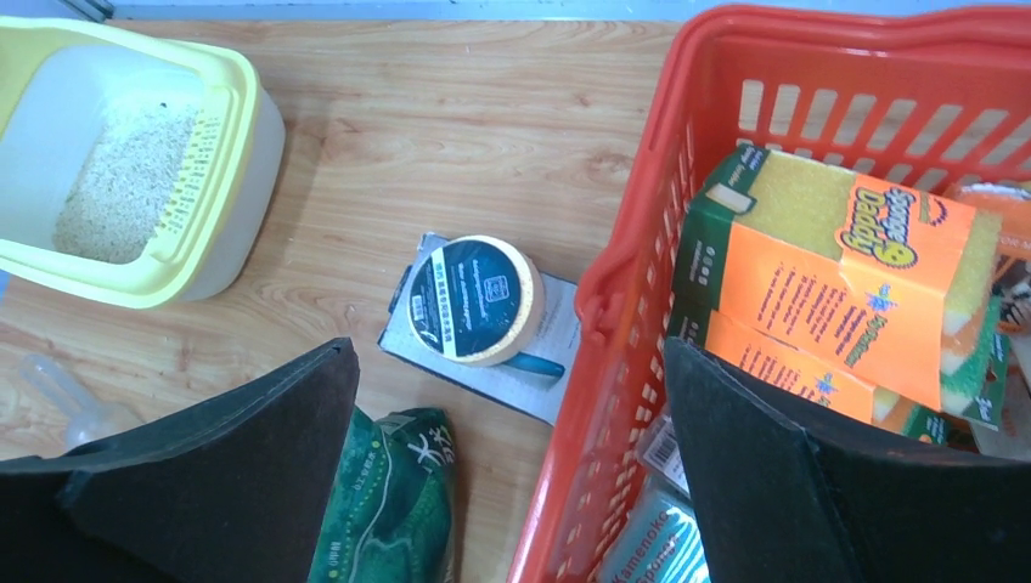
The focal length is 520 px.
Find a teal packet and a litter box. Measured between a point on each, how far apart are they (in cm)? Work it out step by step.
Teal packet: at (388, 521), depth ≈ 36.0 cm
Litter box: at (141, 120), depth ≈ 66.5 cm
Offset in the image plane ≈ 54.3 cm
Depth offset = 66.5 − 36.0 = 30.5 cm
Distance = √(offset in the image plane² + depth offset²) = √(54.3² + 30.5²) = 62.3 cm
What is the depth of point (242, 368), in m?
0.547
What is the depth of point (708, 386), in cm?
11.6
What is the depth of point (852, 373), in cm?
26.1
